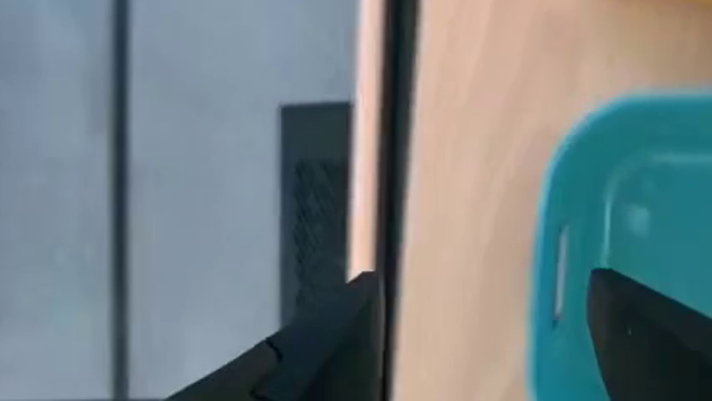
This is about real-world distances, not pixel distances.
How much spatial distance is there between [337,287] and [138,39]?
1357mm

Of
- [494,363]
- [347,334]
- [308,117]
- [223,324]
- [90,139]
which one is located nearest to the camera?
[347,334]

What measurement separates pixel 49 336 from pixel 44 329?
35mm

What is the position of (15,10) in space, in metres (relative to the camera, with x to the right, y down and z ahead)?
(-1.152, -0.651, 2.041)

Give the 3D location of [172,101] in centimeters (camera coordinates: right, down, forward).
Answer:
(-51.7, -28.3, 165.3)

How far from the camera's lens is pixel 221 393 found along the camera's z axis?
63mm

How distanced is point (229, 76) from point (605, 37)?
4.665 feet

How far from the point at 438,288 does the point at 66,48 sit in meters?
1.99

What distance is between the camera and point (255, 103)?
148.6 cm

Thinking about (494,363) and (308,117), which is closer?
(494,363)

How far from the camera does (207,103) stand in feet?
5.18

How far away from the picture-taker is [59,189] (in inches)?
76.94

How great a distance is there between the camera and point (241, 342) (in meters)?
1.54

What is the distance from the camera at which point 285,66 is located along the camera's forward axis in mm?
1429

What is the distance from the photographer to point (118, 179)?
1.79m

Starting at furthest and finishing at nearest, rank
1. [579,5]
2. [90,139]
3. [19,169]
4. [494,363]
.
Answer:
[19,169], [90,139], [494,363], [579,5]

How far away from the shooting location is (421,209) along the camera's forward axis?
248mm

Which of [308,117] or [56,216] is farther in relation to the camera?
[56,216]

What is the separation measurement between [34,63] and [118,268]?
2.559 ft

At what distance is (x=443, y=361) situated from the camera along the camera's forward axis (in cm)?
24.6

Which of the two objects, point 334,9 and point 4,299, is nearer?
point 334,9

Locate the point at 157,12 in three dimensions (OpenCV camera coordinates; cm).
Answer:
(-56.6, -54.5, 167.2)

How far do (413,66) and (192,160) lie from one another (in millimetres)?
1448
